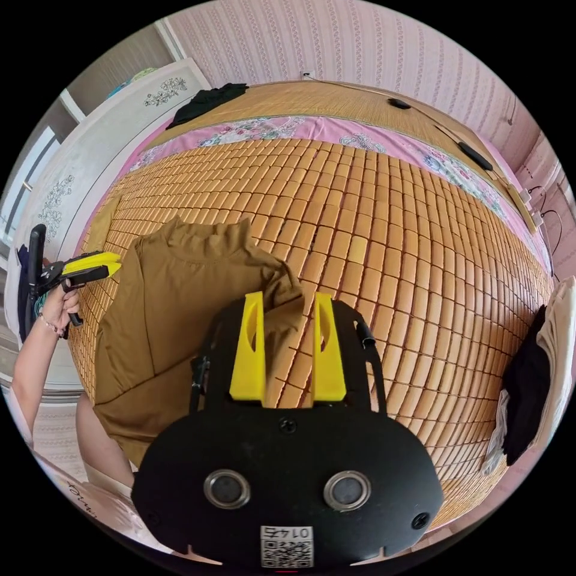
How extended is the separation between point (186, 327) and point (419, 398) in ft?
1.02

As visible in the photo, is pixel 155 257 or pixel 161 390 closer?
pixel 161 390

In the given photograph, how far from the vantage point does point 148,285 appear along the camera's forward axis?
234mm

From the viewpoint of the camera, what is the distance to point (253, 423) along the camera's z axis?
0.143 feet

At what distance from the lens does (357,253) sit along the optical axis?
0.19 metres

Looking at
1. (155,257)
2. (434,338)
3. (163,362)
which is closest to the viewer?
(434,338)

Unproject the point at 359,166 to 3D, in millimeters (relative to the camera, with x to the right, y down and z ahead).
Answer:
(121, -224, 231)

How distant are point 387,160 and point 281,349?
37.8 centimetres

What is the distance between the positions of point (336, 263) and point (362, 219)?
7.8 cm

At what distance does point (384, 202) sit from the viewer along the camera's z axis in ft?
0.68

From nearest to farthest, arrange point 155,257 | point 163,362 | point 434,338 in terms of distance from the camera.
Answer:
point 434,338
point 163,362
point 155,257

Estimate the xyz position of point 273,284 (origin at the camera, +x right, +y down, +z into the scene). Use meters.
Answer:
(-0.019, -0.011, 0.190)

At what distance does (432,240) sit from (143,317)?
1.547 ft

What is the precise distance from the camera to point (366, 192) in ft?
0.71

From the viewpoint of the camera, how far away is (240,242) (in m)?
0.22

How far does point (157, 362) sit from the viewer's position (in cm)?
19.7

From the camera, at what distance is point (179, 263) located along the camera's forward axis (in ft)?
0.76

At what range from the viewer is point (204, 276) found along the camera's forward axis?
0.22m

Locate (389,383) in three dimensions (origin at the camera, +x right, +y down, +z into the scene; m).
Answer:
(0.111, 0.100, 0.153)

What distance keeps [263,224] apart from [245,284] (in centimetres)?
8.9

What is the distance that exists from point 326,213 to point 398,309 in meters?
0.15

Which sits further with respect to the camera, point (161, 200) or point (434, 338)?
point (161, 200)

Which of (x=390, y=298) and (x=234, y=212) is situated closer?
(x=390, y=298)
